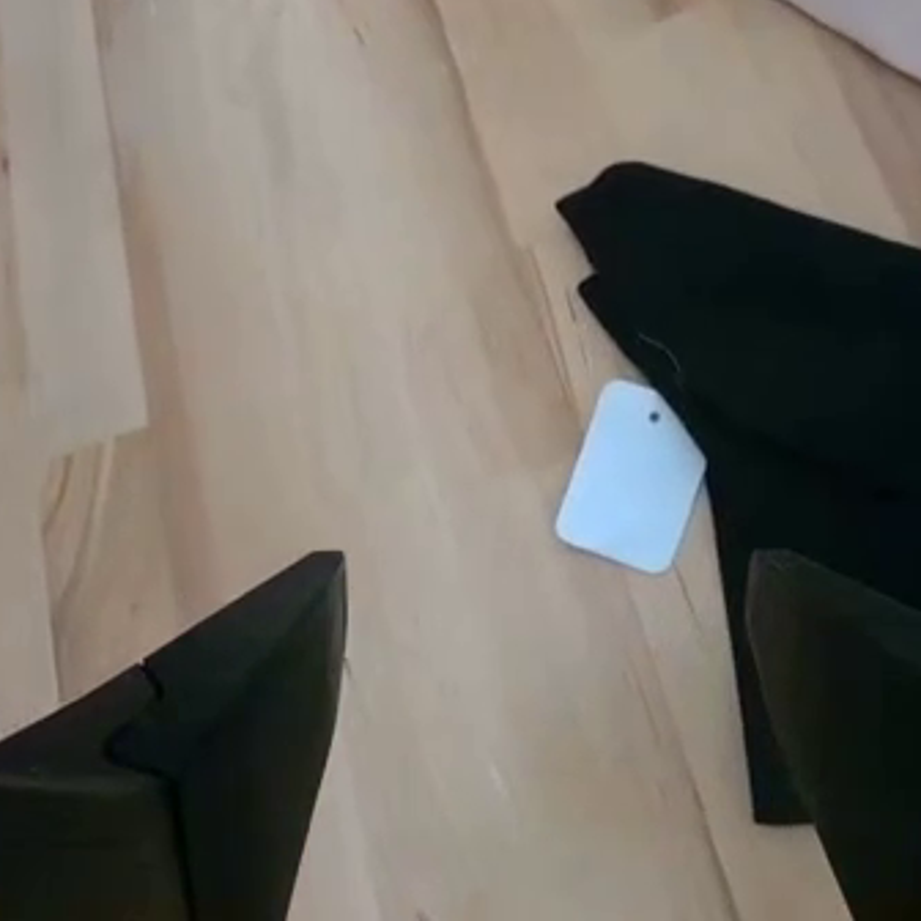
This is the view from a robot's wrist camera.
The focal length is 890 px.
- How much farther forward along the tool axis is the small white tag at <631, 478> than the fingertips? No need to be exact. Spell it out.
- six inches
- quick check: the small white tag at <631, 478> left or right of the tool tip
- right
